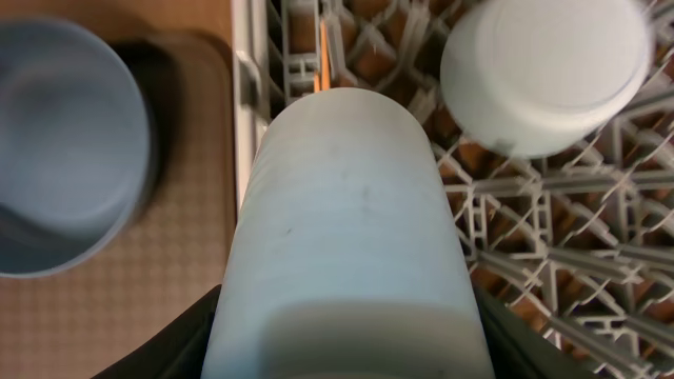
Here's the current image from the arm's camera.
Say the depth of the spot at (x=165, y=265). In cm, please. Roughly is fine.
30cm
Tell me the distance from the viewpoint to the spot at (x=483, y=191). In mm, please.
266mm
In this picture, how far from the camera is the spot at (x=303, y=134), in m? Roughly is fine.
0.09m
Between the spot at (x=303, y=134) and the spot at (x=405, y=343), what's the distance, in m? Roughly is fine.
0.06m
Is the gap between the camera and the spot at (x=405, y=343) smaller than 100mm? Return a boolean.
true
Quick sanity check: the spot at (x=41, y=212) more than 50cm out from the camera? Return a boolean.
false
